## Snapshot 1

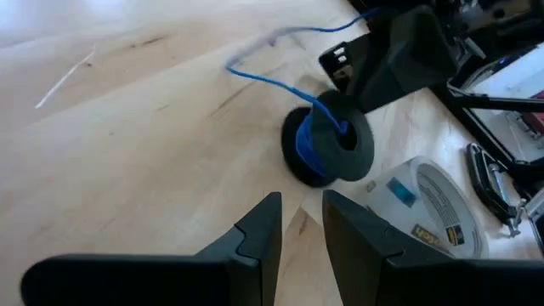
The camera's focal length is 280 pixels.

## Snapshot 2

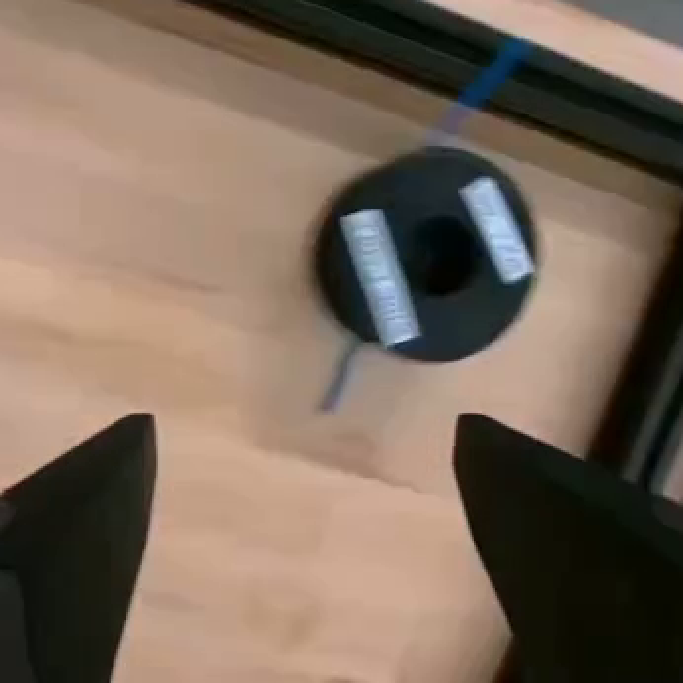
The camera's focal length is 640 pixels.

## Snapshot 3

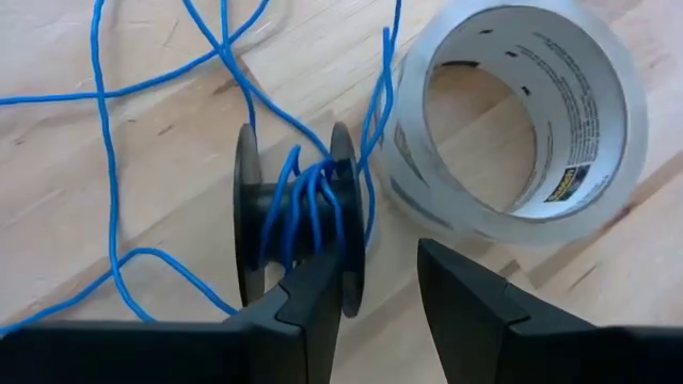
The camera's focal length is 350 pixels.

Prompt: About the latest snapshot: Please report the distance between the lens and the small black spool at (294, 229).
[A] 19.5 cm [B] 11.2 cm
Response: [B]

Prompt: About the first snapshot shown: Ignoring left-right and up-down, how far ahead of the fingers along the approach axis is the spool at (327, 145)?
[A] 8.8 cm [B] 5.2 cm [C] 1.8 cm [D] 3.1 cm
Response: [A]

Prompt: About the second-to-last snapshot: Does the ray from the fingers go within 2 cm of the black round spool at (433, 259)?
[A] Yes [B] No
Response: [B]

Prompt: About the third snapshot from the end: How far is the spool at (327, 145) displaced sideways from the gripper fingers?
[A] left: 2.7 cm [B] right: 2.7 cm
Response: [B]

